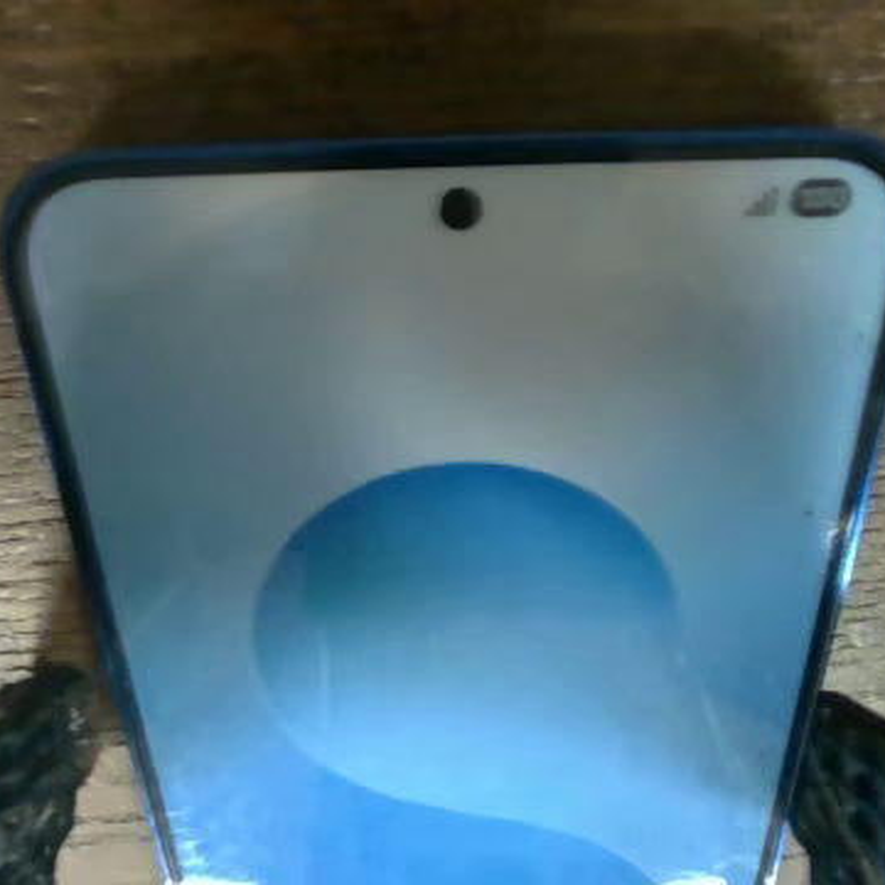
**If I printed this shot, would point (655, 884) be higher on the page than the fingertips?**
No.

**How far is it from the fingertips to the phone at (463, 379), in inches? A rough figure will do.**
2 in.

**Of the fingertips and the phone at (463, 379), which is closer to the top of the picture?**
The phone at (463, 379).

